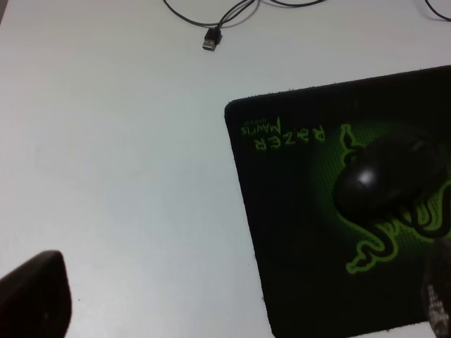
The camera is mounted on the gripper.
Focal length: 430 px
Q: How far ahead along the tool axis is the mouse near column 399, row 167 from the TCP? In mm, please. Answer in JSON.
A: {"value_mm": 232}
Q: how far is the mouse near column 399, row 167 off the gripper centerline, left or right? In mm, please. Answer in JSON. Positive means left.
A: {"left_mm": -141}
